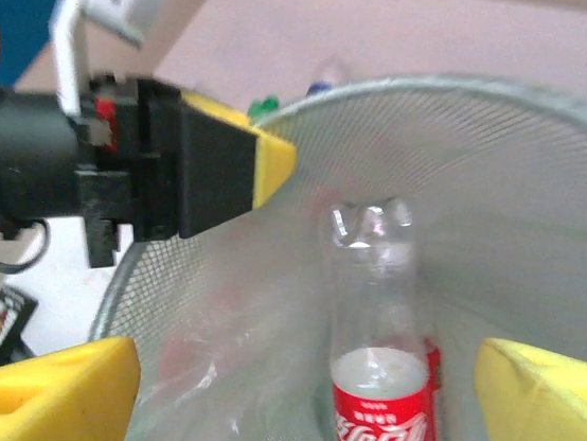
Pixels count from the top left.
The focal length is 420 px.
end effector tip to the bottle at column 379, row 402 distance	173 millimetres
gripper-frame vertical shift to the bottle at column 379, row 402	down: 136 millimetres
